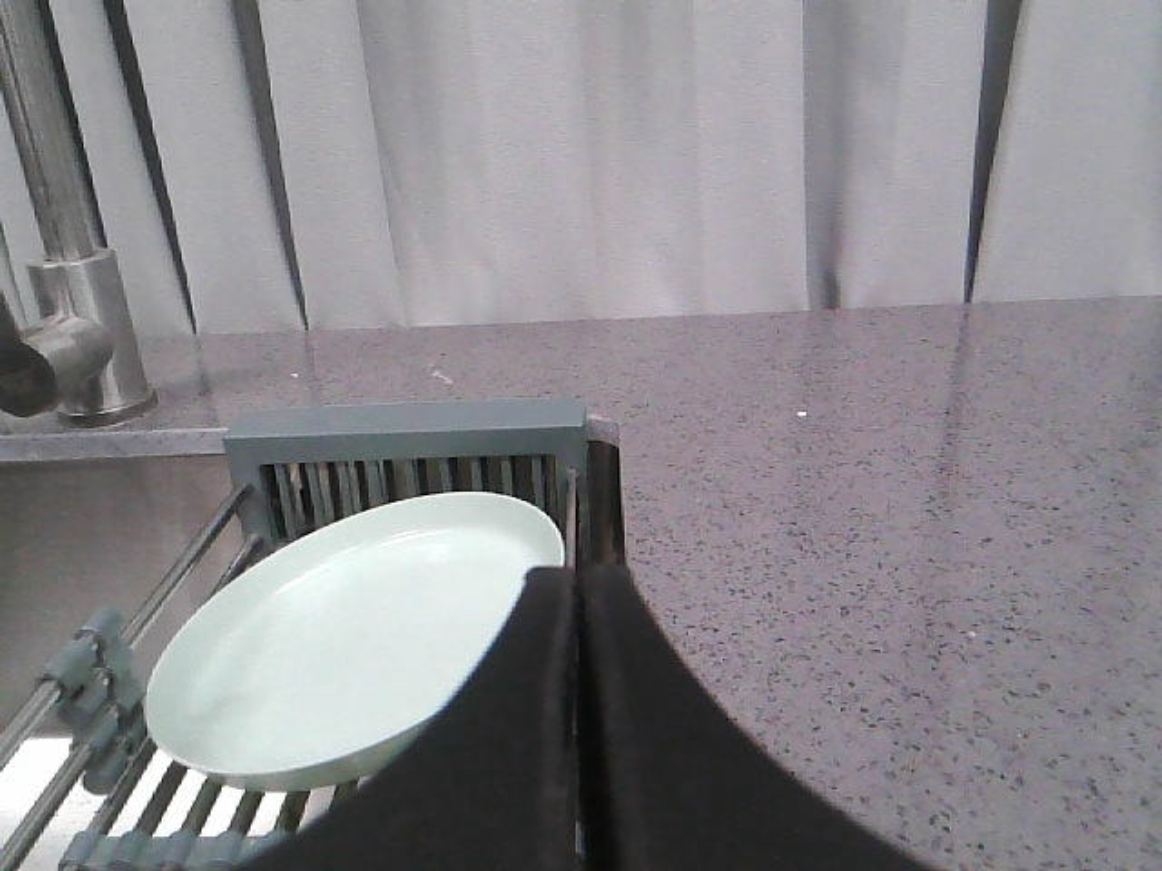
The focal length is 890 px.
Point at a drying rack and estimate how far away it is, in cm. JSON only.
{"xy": [309, 467], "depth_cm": 49.9}
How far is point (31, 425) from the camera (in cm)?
53.6
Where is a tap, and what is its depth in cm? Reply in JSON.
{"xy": [75, 362], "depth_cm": 48.8}
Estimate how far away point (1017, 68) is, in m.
0.591
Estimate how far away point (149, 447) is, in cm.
51.9
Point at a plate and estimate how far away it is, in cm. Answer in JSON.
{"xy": [304, 675], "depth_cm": 37.4}
